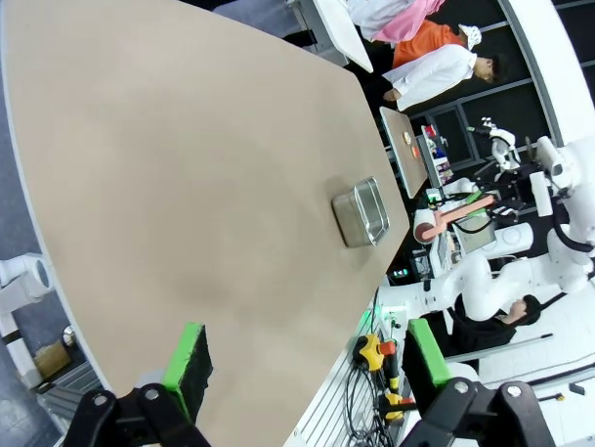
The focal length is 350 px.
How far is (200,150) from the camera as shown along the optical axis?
0.401m

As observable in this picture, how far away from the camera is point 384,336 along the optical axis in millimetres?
1135

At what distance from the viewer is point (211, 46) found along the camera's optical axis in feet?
1.551

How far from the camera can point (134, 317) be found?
0.888ft

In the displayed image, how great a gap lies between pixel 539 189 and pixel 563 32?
4595 millimetres

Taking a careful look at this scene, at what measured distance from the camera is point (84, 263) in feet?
0.801

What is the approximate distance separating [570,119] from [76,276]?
192.37 inches

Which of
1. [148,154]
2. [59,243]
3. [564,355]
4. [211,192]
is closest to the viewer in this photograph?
[59,243]

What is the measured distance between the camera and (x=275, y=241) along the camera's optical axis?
484 mm

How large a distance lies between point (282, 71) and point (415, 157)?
224.2 cm

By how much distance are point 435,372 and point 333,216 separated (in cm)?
56.8

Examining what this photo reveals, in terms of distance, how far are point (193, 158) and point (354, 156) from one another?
0.592m

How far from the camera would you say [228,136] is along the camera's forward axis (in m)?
0.453

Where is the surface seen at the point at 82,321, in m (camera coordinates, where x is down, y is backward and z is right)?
(0.073, -0.229, -0.164)

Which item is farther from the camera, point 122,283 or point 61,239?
point 122,283

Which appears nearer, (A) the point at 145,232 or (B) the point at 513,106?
(A) the point at 145,232

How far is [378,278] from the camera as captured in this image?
0.811 meters

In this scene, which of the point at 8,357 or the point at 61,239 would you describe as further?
the point at 8,357

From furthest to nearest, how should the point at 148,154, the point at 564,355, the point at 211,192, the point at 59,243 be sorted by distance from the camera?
the point at 564,355 → the point at 211,192 → the point at 148,154 → the point at 59,243

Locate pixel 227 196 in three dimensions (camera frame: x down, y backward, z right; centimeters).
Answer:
(-3.3, -42.2, -8.5)

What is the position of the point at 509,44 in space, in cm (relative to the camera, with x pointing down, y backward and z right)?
(-242.4, -374.4, 283.4)

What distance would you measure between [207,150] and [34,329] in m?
0.889

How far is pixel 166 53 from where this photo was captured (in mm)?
385
